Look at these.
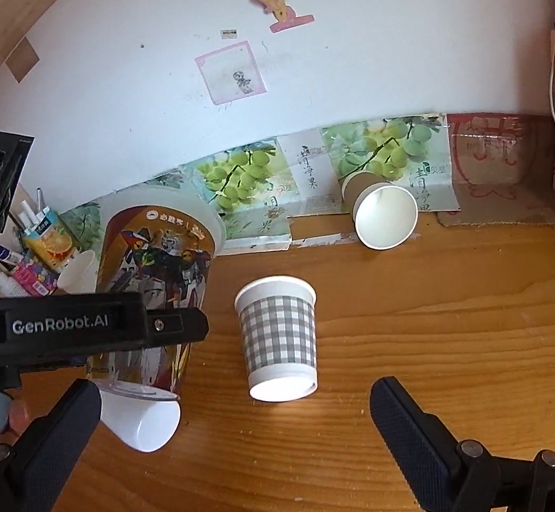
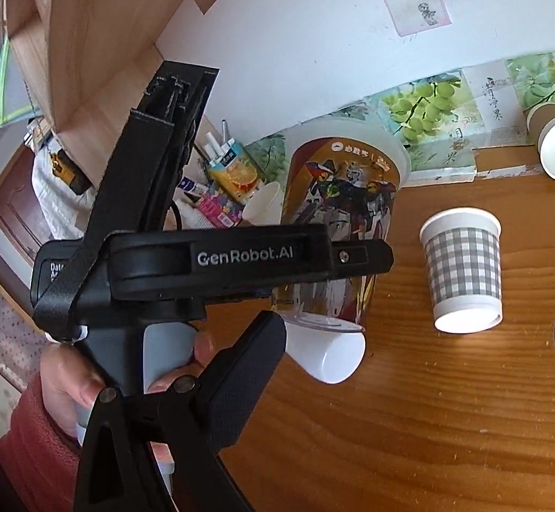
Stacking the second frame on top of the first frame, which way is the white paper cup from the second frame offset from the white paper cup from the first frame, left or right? right
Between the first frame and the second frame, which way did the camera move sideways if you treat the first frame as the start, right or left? left
